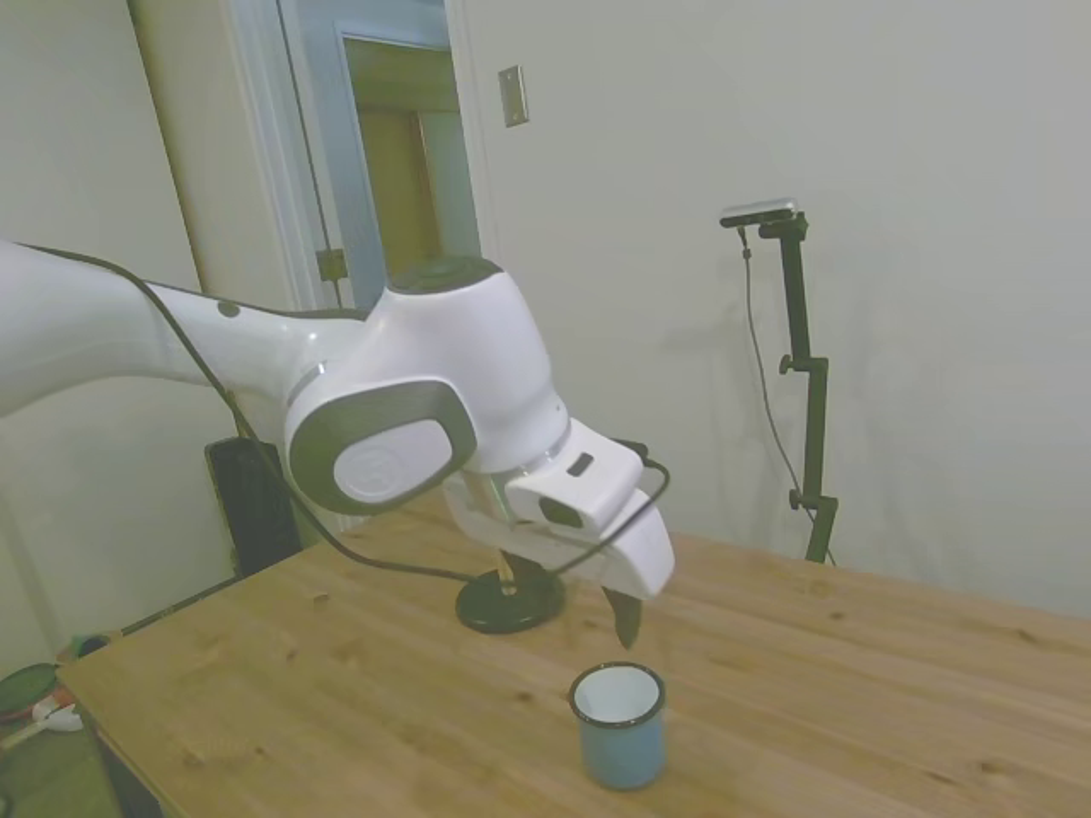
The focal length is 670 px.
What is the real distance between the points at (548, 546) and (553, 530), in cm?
2.0
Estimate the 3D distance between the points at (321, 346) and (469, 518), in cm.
19.6
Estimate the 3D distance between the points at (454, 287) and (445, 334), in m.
0.03
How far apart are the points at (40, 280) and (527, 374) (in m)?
0.26
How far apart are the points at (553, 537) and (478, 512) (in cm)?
8.0
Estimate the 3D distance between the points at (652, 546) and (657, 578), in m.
0.03
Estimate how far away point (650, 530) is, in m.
0.46
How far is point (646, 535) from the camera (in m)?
0.45
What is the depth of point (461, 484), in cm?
54.1
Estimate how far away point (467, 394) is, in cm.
41.3
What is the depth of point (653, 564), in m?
0.46
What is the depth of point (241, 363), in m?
0.47
